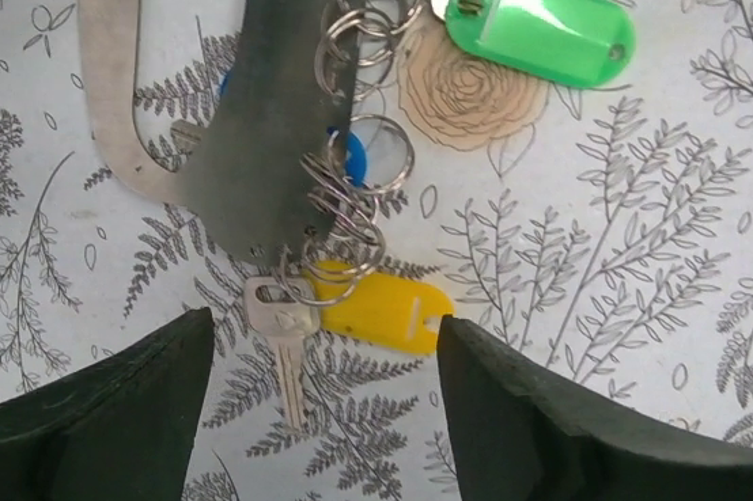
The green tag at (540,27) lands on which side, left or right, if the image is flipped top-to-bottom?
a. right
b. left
a. right
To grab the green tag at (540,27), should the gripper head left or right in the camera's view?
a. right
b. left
a. right
